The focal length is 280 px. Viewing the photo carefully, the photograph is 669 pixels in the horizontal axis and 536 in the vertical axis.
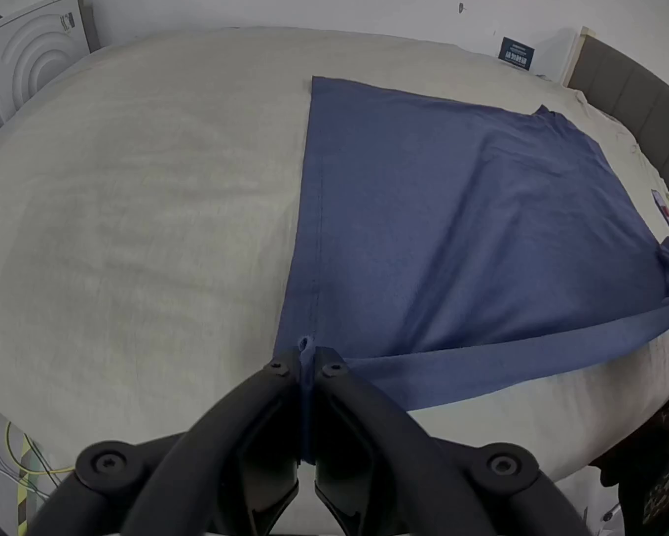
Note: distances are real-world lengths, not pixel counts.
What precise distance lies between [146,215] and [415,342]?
0.250m

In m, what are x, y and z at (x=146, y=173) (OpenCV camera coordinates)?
(-0.205, -0.098, 0.245)

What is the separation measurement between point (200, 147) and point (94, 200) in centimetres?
13.7

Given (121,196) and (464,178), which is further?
(464,178)

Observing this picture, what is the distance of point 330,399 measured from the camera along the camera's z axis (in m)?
0.081

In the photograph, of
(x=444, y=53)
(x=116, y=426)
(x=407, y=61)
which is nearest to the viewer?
(x=116, y=426)

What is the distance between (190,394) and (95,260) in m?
0.149

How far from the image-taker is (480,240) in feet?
0.769

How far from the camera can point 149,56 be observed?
476 mm

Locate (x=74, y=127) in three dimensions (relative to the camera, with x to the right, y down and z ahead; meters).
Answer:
(-0.434, -0.219, 0.285)

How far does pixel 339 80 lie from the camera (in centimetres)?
38.9

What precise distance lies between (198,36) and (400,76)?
689mm

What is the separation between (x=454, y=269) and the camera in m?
0.216

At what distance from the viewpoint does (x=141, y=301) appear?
0.577 ft

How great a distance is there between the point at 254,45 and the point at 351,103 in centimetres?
41.5

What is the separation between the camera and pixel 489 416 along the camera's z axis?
165mm

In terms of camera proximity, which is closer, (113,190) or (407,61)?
(113,190)

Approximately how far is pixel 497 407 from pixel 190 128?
432mm

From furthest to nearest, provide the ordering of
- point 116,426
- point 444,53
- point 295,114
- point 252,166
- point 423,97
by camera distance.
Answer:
1. point 444,53
2. point 423,97
3. point 295,114
4. point 252,166
5. point 116,426

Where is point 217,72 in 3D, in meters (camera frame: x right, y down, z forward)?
(-0.214, -0.357, 0.398)

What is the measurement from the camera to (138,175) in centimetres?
24.2

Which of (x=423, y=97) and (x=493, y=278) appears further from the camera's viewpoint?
(x=423, y=97)

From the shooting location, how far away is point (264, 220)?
229 mm
